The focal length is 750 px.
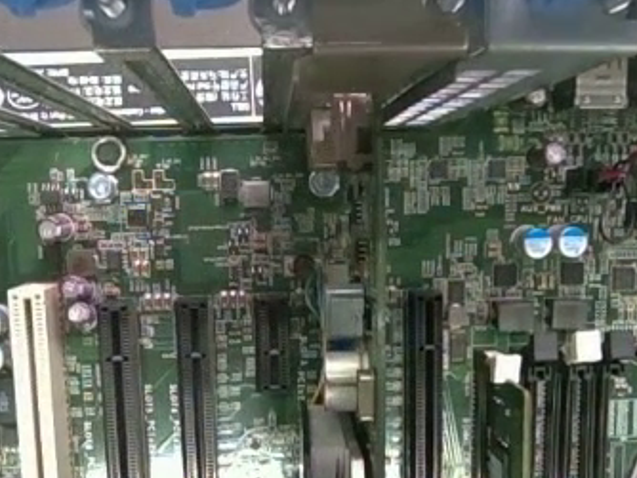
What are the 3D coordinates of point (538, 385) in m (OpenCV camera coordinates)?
(0.061, 0.041, 0.206)

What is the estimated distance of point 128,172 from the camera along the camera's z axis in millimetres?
199

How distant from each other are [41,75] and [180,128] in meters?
0.09

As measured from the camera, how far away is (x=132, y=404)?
20.1 centimetres

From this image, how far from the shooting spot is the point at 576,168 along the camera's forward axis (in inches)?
7.96

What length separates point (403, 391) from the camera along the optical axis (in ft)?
0.67

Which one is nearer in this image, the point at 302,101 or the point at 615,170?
the point at 302,101

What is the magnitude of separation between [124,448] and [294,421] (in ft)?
0.15

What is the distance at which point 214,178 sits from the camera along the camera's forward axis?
20.1cm

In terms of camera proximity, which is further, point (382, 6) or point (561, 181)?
point (561, 181)

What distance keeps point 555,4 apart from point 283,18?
0.03m

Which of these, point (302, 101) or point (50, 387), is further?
point (50, 387)

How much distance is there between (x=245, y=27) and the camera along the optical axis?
3.74 inches

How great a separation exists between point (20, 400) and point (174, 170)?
0.07 m

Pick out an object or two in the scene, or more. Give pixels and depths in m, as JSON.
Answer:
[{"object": "motherboard", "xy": [191, 235], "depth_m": 0.201}, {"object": "nearby capacitors", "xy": [538, 242], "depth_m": 0.199}]

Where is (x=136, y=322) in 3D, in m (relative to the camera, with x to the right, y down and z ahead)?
(-0.049, 0.023, 0.200)

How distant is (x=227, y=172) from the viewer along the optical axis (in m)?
0.20

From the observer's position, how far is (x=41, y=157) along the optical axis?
7.77 inches
